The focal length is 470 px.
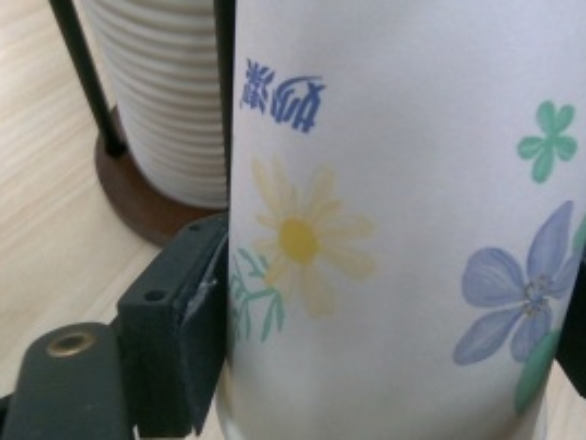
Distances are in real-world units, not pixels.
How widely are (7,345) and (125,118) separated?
0.277 ft

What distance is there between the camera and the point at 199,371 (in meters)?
0.07

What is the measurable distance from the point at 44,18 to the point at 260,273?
0.26 metres

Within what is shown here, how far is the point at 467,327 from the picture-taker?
51 millimetres

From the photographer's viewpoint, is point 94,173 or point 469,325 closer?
point 469,325

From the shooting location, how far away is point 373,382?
54mm

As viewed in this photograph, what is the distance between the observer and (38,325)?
0.17 meters

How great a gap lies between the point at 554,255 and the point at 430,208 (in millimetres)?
17

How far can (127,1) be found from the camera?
0.392ft

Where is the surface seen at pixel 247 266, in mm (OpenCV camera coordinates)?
(-6, 6, 62)

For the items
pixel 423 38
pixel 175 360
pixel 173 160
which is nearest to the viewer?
pixel 423 38

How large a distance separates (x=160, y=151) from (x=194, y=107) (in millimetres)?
30

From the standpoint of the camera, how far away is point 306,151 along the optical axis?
0.164ft

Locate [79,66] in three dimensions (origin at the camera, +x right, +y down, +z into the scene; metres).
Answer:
(-0.071, -0.052, 0.164)

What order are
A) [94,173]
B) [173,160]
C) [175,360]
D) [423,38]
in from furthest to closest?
[94,173]
[173,160]
[175,360]
[423,38]

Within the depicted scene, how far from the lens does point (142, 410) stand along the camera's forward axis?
0.07m

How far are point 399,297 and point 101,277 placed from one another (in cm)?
15.3

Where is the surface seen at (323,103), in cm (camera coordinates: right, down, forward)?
(0.3, -1.2, 4.7)

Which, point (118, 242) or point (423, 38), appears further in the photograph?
point (118, 242)

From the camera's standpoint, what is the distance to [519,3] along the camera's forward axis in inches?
1.54

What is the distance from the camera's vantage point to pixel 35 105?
0.22m

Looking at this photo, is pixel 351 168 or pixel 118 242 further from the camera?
pixel 118 242
